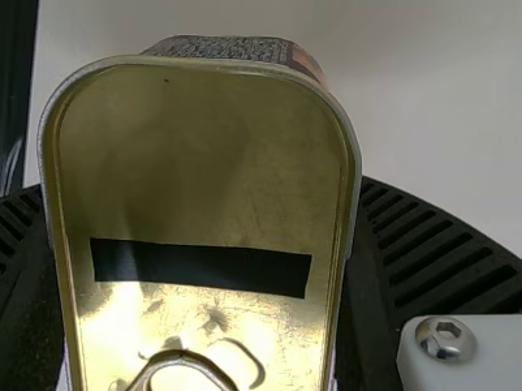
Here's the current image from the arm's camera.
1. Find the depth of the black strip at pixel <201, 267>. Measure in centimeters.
The depth is 9.5cm.
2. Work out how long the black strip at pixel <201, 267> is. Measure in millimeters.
I'd guess 41mm.
